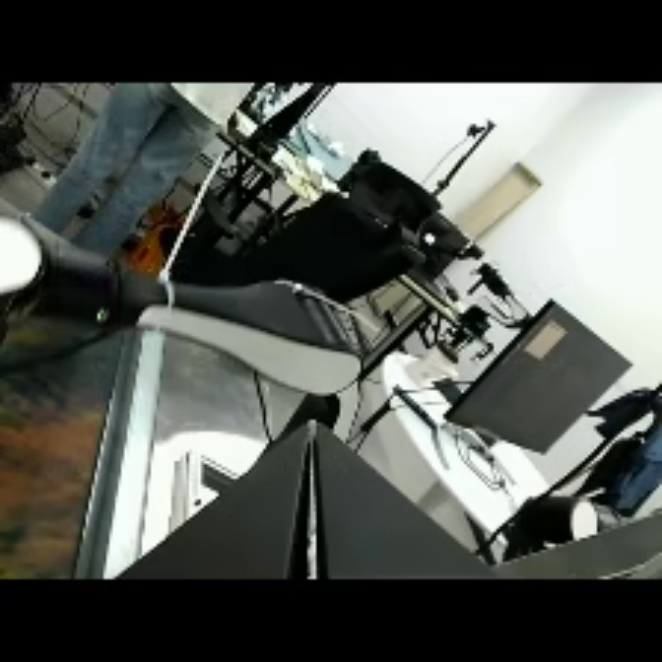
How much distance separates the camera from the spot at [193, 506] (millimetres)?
906

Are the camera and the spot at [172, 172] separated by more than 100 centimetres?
yep

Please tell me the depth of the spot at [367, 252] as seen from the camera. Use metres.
1.96

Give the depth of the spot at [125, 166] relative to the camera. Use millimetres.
2416

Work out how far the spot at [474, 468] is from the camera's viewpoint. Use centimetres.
191

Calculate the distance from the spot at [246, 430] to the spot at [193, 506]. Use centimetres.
28

